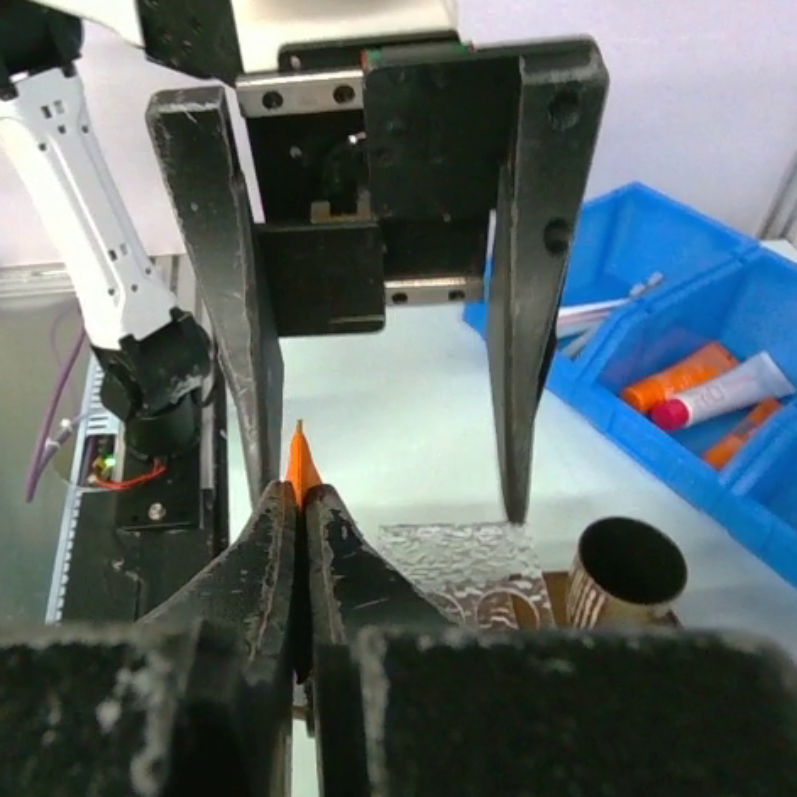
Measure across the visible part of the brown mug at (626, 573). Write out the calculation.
Physical size: about 7.2 cm
Endpoints: (571, 573), (686, 573)
Size in pixels = 686 - 571 = 115 px
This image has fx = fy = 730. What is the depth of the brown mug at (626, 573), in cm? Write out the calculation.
Distance = focal length * physical size / size in pixels = 730 * 7.2 / 115 = 45.7 cm
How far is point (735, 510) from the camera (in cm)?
57.3
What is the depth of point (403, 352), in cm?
76.8
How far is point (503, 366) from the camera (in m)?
0.196
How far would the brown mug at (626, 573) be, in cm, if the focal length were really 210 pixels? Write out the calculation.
Distance = focal length * physical size / size in pixels = 210 * 7.2 / 115 = 13.1 cm
